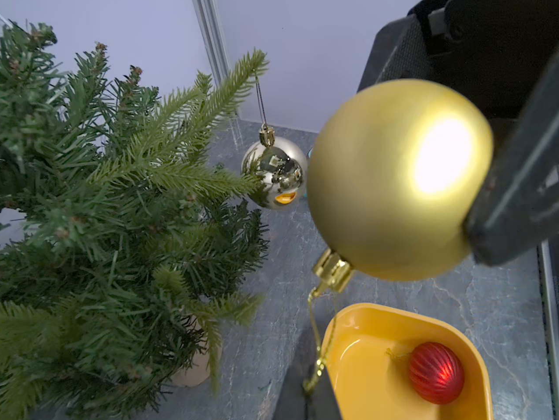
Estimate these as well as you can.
<question>Would the horizontal pixel coordinate of the centre be larger than that of the red ornament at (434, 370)?
1: yes 2: no</question>
<answer>2</answer>
<question>If the items were listed from top to bottom as they appear in the image, would the shiny gold bauble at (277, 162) come after the red ornament?
1: yes 2: no</question>
<answer>2</answer>
<question>Suppose the image is cut down the middle and the two halves trade places. Would the gold ball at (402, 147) then sit in the left-hand half?
1: yes 2: no</question>
<answer>1</answer>
<question>Would it be a mistake to describe the shiny gold bauble as being to the right of the gold ball in this photo?
1: yes 2: no</question>
<answer>1</answer>
<question>If a depth map placed the gold ball at the distance where the red ornament really is, would the mapped distance for the gold ball be too low or too high?
1: too high 2: too low</question>
<answer>1</answer>
<question>If the image were flipped so that up becomes down, which side of the shiny gold bauble would the red ornament be on, left or right?
1: right 2: left</question>
<answer>1</answer>
